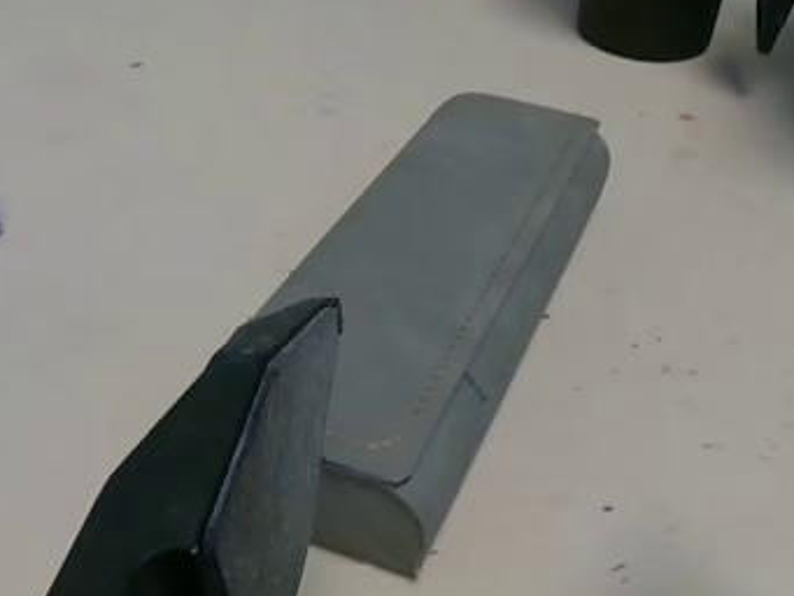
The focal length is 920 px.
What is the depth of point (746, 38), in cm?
42.1
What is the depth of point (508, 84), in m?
0.36
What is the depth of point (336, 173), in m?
0.30
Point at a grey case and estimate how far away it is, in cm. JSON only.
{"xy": [443, 261], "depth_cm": 22.0}
